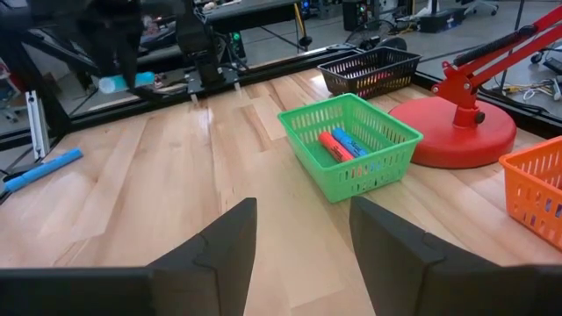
fingers closest to the orange bin at 531,165 or the light-blue plastic marker at 111,83:
the orange bin
sideways move to the black bin at 370,74:
right 5.7 inches
the red marker at 340,154 vs the blue marker at 340,135 closer to fingers:
the red marker
forward gap from the fingertips along the gripper's pointing direction to the black bin at 370,74:
16.0 inches
the black bin at 370,74 above/below tool axis (wrist cam):
up 0.9 inches
